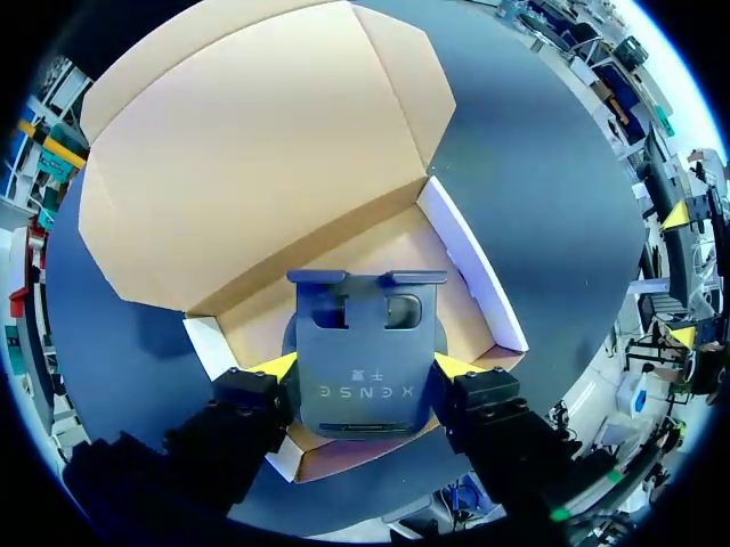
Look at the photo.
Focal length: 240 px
| the dark metal phone stand near (365, 341) depth (from camera) | 9.6 cm |
| estimated depth of point (527, 295) | 18.2 cm |
| camera-to-point (280, 169) distance | 11.3 cm |
| point (323, 467) depth | 12.7 cm |
| sensor-to-point (432, 139) distance | 13.3 cm |
| range the dark metal phone stand near (365, 341) to point (384, 399) | 3.0 cm |
| point (384, 399) depth from viewpoint | 9.6 cm |
